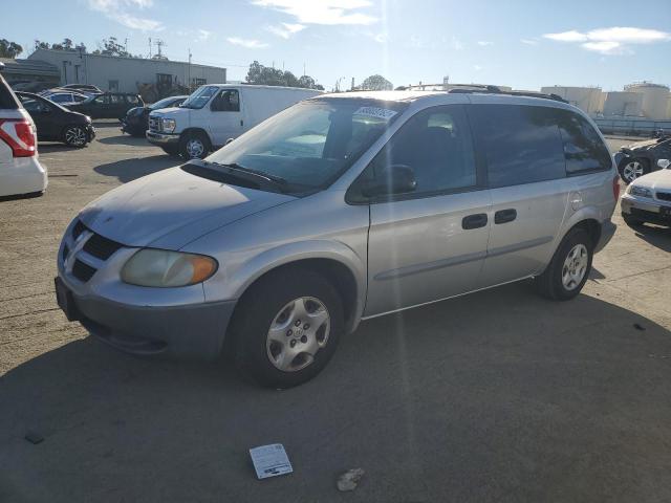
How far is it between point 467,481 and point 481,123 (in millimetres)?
2569

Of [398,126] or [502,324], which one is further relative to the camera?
[502,324]

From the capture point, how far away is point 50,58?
188 feet

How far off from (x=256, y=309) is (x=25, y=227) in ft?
15.6

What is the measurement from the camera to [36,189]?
5539 millimetres

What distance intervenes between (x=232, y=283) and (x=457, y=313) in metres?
2.43

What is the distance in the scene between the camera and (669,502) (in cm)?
267

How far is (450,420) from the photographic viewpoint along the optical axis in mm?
3197

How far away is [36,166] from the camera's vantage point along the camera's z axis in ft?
18.2

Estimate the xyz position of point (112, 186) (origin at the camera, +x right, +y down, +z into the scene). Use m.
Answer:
(-3.85, -1.13, 9.86)

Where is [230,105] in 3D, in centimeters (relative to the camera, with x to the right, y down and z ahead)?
(-268, -372, 1448)

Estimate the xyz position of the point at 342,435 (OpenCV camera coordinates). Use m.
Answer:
(0.04, 0.97, 3.01)

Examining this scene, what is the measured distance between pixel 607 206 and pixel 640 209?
3.75 m

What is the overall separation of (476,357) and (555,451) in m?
1.07

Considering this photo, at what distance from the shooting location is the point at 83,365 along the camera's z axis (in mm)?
3561

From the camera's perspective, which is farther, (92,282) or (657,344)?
(657,344)

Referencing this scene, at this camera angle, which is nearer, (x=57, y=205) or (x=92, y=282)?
(x=92, y=282)

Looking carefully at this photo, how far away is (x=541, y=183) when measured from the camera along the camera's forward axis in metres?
4.56

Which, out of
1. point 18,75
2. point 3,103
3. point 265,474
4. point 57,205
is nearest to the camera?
point 265,474

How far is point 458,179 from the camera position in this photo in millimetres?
4008

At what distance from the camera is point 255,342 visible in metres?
3.13

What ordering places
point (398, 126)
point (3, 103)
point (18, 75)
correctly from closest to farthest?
point (398, 126) < point (3, 103) < point (18, 75)

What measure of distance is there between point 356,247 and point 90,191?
7165 mm
